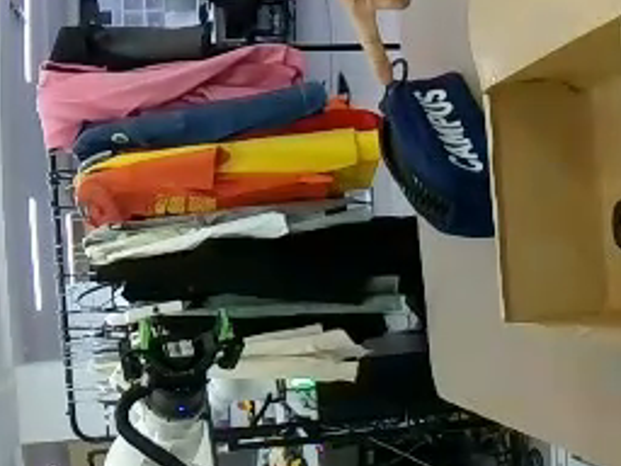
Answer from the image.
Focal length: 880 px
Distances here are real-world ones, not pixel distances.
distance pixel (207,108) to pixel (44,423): 4.721 meters.
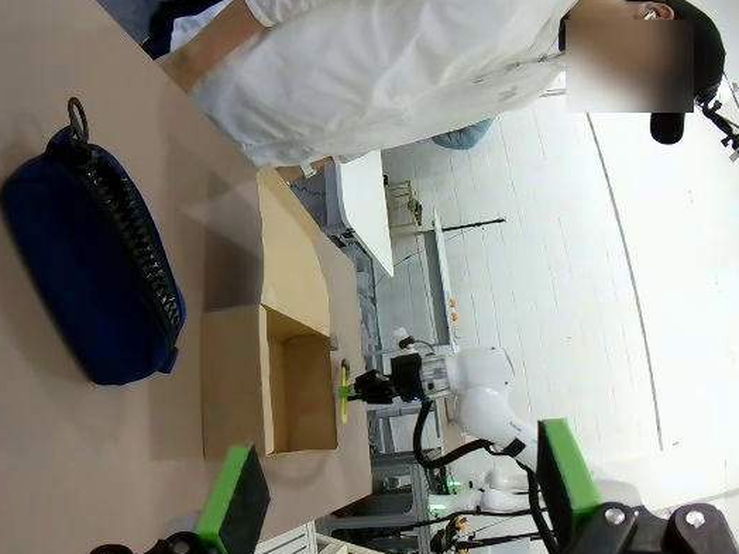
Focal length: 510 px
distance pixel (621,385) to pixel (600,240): 1.325 meters.
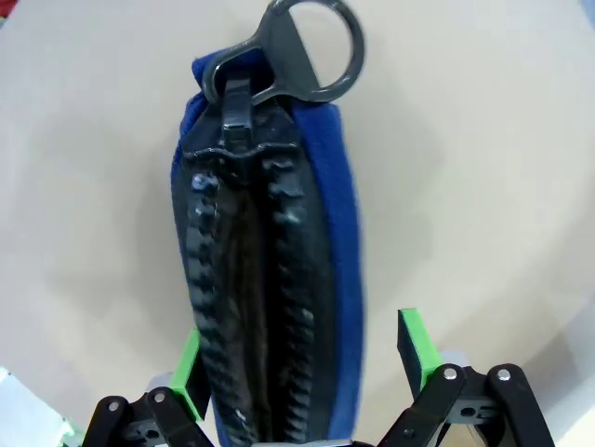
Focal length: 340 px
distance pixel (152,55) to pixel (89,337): 0.200 meters.
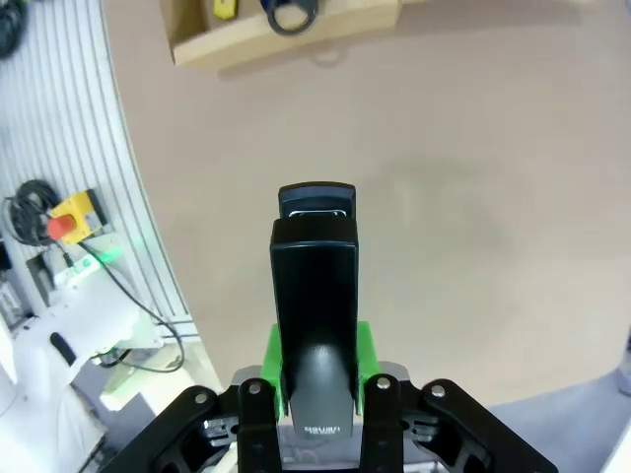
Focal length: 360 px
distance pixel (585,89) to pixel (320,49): 0.273 meters.
